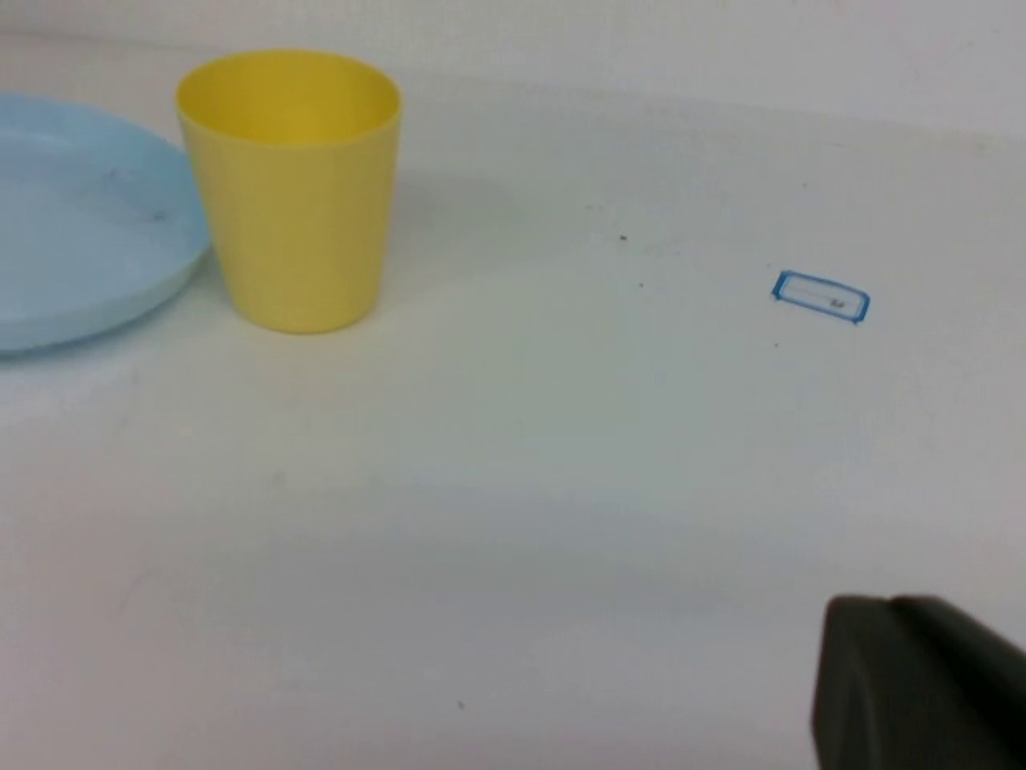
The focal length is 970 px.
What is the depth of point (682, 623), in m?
0.29
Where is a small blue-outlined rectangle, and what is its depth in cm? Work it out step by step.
Position in the image: (823, 297)
Edge pixels: (776, 281), (867, 309)
Size in pixels = √((867 - 776)² + (309 - 281)²) = 95 px
Real size ≈ 3.9 cm
Depth = focal length · real size / size in pixels = 970 · 3.9 / 95 = 39.8 cm
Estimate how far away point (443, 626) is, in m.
0.28
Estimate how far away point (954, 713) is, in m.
0.09
